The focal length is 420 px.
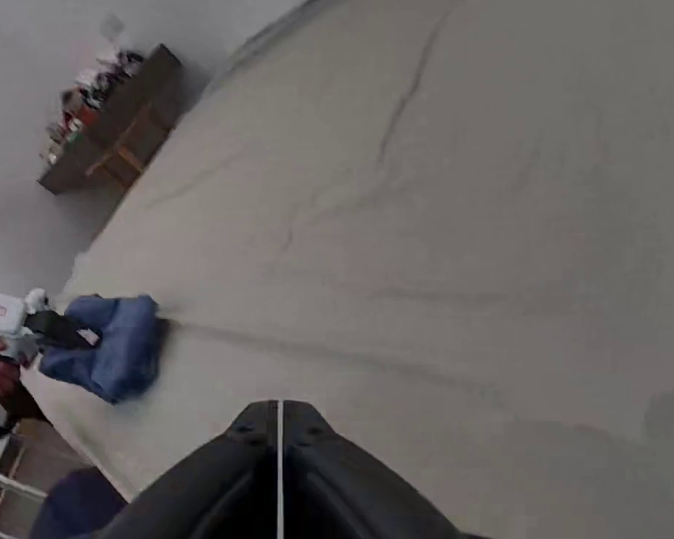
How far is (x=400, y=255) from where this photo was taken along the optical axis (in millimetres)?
394

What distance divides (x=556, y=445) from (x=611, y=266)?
0.129 metres

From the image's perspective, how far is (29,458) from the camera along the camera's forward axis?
5.494 ft

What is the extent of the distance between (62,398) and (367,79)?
806mm

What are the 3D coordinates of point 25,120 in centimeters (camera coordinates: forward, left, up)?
(187.6, 181.4, 85.5)

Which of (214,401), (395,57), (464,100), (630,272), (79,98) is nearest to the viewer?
(630,272)

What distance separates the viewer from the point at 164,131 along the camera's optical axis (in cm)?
180.8

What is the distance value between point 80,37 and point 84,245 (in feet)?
3.984

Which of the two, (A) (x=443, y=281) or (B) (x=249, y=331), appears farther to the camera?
(B) (x=249, y=331)

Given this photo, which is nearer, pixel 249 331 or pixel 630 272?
pixel 630 272

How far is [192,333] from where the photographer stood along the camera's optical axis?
523 millimetres

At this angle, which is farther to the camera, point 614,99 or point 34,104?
point 34,104

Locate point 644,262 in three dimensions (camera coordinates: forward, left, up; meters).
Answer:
(0.246, -0.217, 0.000)

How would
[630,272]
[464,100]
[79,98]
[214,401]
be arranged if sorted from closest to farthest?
[630,272], [214,401], [464,100], [79,98]

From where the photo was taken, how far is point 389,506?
0.068m

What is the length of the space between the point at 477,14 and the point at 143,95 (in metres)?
1.489

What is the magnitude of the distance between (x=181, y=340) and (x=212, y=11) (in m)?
1.477

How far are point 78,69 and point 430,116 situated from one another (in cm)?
231.0

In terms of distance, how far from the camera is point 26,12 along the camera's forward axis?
60.59 inches

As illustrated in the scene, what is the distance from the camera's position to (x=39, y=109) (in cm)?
192.6

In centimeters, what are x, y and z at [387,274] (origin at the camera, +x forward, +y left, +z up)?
(39.0, -4.8, -0.5)

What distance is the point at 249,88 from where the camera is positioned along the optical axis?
3.503 ft

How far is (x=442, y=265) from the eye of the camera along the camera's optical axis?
0.359 meters
